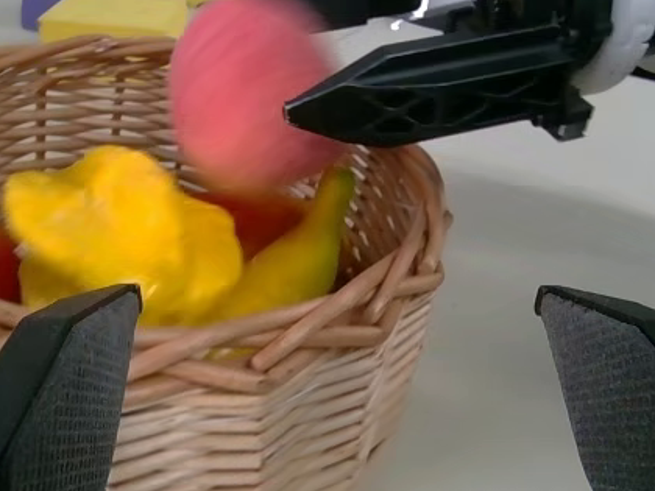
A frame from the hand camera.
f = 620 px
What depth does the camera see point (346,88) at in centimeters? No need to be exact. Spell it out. sixteen centimetres
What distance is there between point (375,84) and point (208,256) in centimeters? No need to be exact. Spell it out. seven centimetres
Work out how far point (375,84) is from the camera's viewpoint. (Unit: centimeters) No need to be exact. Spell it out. sixteen centimetres
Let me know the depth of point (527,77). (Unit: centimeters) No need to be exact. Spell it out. seventeen centimetres
